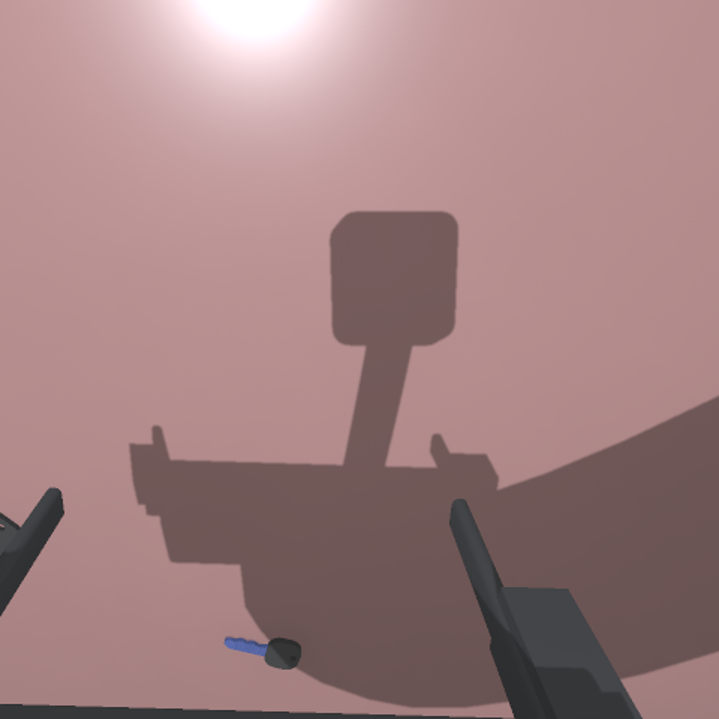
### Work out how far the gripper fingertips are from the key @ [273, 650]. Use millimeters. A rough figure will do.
Approximately 180 millimetres

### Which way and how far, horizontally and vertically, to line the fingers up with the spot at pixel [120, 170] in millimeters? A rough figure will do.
55 millimetres to the left and 83 millimetres up

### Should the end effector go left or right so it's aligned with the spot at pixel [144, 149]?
Left

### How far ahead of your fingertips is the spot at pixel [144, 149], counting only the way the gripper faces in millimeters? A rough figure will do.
Approximately 91 millimetres

